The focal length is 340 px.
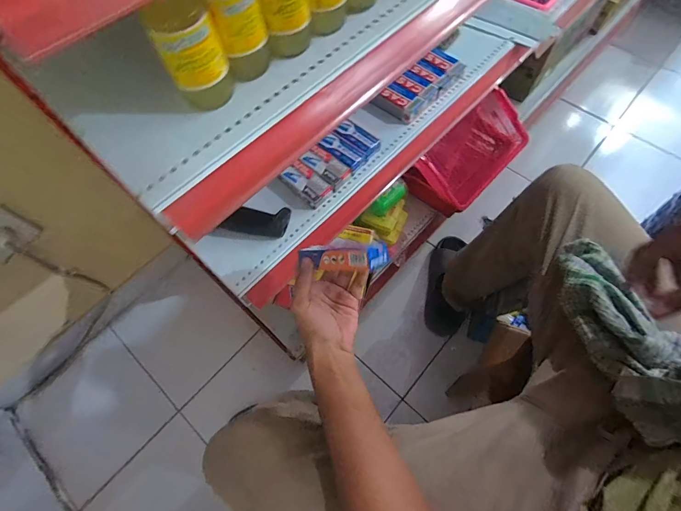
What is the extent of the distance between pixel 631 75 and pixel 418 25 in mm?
1480

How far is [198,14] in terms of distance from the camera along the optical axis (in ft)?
0.908

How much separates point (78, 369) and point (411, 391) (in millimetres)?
907

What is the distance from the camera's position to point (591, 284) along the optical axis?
406mm

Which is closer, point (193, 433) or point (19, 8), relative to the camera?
point (19, 8)

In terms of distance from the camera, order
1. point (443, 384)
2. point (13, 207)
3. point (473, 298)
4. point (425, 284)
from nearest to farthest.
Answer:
1. point (13, 207)
2. point (473, 298)
3. point (443, 384)
4. point (425, 284)

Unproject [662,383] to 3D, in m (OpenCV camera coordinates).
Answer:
(0.306, 0.122, 0.328)

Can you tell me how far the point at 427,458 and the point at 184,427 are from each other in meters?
0.720

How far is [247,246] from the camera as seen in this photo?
0.542 metres

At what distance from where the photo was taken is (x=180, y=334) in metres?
0.993

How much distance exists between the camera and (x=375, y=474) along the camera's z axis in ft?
1.070

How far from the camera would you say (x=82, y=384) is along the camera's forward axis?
0.906 metres

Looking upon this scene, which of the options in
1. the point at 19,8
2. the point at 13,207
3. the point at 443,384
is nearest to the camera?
the point at 19,8

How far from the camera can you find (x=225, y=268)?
0.526m

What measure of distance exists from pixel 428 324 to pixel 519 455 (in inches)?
25.07

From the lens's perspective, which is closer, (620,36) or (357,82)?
(357,82)

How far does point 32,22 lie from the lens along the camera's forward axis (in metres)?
0.154

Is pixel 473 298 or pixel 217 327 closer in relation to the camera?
pixel 473 298

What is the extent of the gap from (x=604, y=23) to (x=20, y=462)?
7.163ft

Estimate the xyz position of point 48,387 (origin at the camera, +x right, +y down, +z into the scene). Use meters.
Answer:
(-0.803, 0.362, 0.948)

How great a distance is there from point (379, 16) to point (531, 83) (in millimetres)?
958

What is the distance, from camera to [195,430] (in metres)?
0.862

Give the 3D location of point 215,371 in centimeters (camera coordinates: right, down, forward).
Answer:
(-35.0, 32.3, 96.2)
